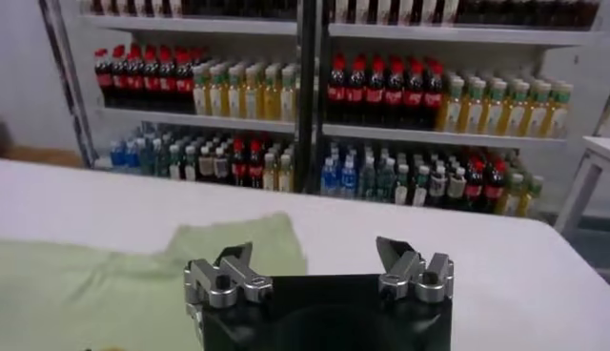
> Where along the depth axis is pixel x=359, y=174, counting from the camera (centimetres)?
Around 128.5 cm.
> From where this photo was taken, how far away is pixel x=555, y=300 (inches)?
Approximately 14.4 in.
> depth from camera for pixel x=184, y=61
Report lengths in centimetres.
125.1 cm or so.
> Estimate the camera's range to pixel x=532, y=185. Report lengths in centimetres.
It's about 119.6 cm away.
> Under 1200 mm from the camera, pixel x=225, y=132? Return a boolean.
False
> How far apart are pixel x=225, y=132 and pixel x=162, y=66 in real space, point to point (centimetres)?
They're about 40.3 cm apart.
